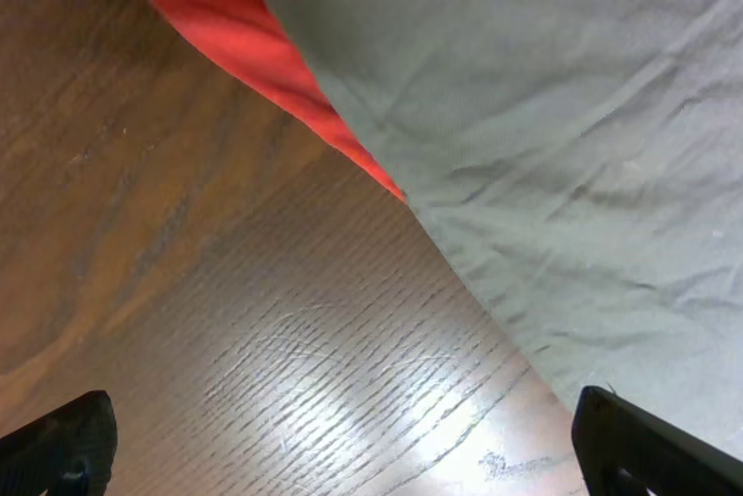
(1) By how much should the gripper move forward to bring its tips level with the khaki-grey garment @ (579, 127)? A rough figure will do.
Solution: Depth-wise, along the approach, the khaki-grey garment @ (579, 127) lies in front of the fingers by 127 millimeters.
(2) Lateral offset direction of the red garment @ (232, 28) relative to the TCP: left or right?
Solution: To center on the red garment @ (232, 28), the arm must translate left.
(3) Along the gripper's axis, how far is the red garment @ (232, 28) ahead of the jaws? A rough figure will do.
Solution: The axial distance from the jaws to the red garment @ (232, 28) is 131 millimeters.
(4) Estimate the left/right move needed to align the gripper with the khaki-grey garment @ (579, 127). A rough figure will do.
Solution: The lateral move that lines the hand up with the khaki-grey garment @ (579, 127) is 99 millimeters right.
